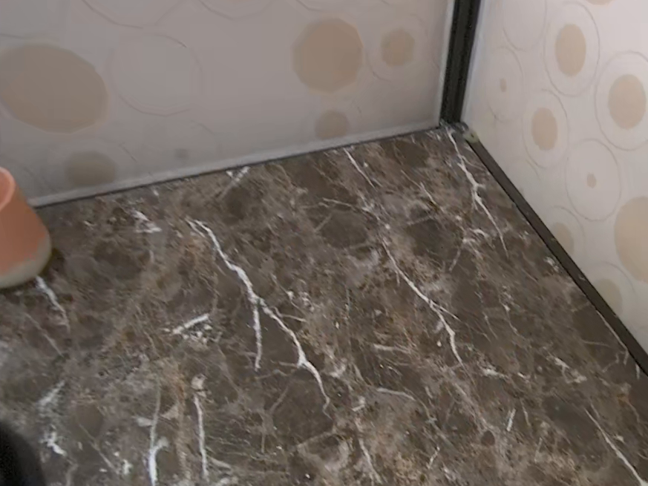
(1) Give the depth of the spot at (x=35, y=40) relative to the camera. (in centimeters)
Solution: It's about 69.2 cm away.
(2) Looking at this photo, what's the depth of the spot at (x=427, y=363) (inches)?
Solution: It's roughly 21.9 in from the lens.
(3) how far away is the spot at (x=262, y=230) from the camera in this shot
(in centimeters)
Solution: I'd estimate 70.2 cm.
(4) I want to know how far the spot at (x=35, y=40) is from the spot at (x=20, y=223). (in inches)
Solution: My estimate is 7.9 in.
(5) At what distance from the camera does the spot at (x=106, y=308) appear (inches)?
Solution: Depth: 24.9 in.
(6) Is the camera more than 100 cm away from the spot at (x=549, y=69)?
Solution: No
